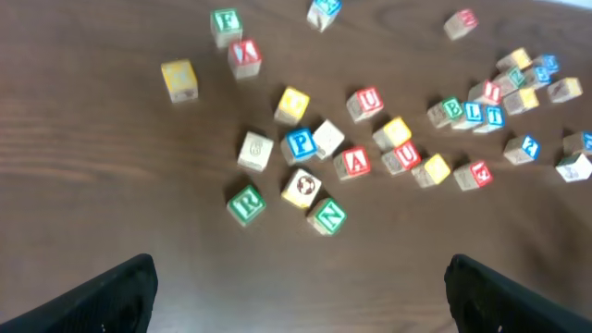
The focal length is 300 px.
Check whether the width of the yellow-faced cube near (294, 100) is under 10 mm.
No.
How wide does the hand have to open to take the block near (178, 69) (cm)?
About 2.9 cm.
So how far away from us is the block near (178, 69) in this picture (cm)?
Looks like 31.5 cm.
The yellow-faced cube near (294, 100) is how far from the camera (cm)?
The camera is 34.5 cm from the yellow-faced cube near (294, 100).
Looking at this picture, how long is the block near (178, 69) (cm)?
4.2 cm, roughly.
